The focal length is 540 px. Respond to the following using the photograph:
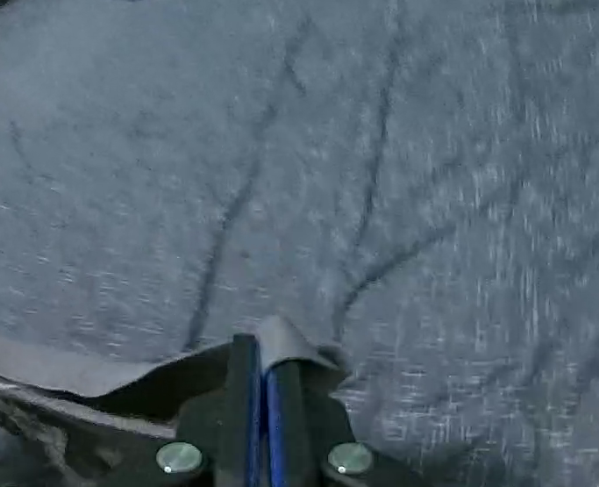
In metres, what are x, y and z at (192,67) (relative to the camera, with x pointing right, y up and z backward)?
(-0.112, 0.187, -0.544)

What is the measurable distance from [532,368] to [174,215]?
0.982 ft

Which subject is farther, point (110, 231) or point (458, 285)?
point (110, 231)

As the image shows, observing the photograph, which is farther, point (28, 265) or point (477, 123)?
point (28, 265)

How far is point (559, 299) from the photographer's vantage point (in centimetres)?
30.7

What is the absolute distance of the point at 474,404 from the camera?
295mm

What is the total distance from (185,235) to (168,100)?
0.580 ft

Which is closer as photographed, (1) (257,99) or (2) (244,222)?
(2) (244,222)

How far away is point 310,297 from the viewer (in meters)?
0.36

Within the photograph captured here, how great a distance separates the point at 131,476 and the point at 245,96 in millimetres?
449

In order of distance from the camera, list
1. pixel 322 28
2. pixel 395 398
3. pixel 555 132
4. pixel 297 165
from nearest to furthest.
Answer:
1. pixel 395 398
2. pixel 555 132
3. pixel 297 165
4. pixel 322 28

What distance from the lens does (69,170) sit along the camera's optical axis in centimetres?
52.1

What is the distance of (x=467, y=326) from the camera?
31.9 centimetres

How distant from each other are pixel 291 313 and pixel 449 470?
0.15 meters

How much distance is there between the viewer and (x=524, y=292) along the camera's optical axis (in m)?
0.32

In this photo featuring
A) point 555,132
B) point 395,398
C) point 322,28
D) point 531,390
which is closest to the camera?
point 531,390

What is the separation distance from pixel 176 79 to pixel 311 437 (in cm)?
51.2

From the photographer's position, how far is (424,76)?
43.2cm

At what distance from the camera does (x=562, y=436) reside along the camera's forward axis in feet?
0.88

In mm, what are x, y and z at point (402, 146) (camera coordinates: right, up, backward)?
(79, 73, -402)

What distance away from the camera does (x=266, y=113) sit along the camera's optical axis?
0.47 m

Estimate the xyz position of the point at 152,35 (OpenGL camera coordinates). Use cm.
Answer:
(-17.8, 25.4, -60.8)

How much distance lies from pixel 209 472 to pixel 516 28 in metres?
0.46
